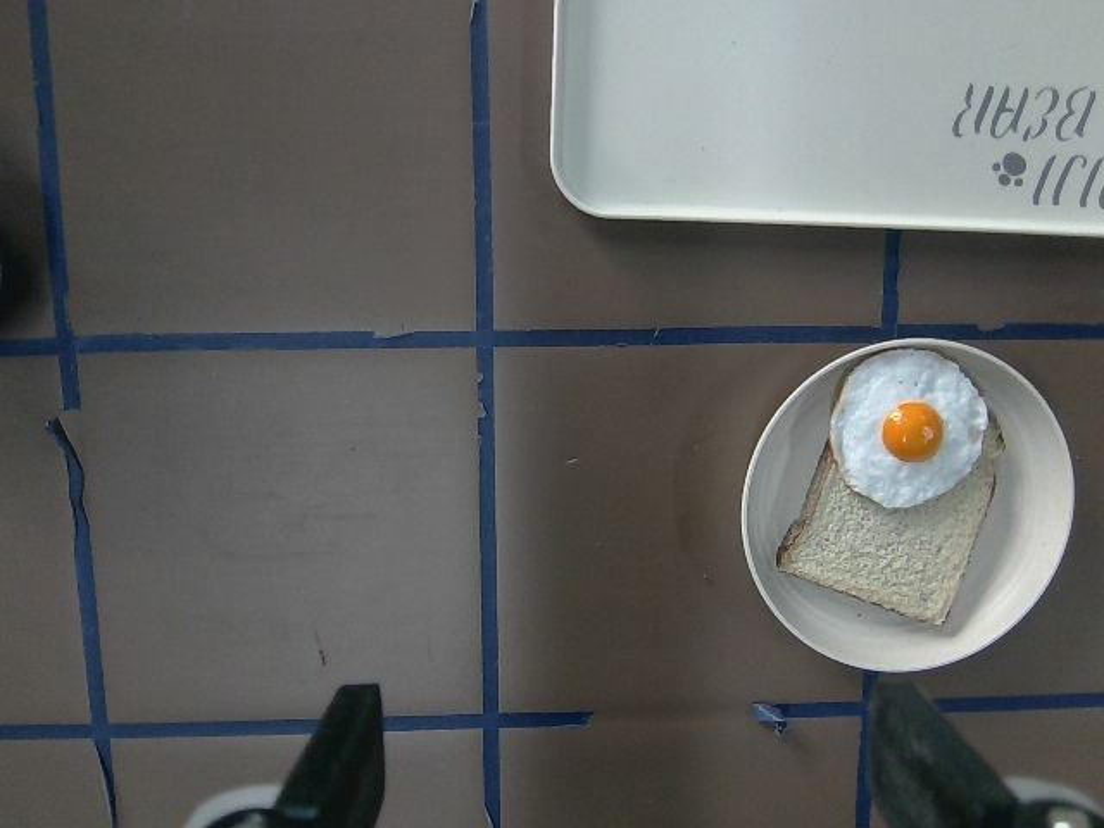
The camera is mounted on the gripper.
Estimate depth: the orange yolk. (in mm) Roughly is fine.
447

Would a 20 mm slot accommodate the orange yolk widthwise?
no

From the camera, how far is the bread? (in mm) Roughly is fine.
475

